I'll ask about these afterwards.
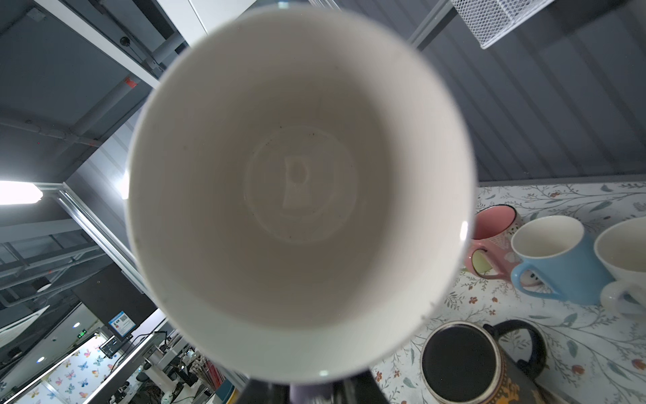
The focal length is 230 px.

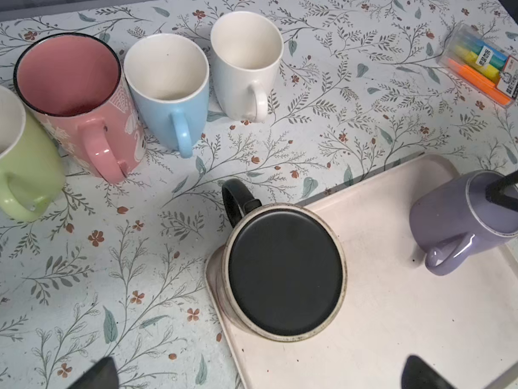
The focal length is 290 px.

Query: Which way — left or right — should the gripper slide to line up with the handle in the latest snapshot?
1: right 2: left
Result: 1
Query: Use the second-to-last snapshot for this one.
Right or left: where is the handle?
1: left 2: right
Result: 2
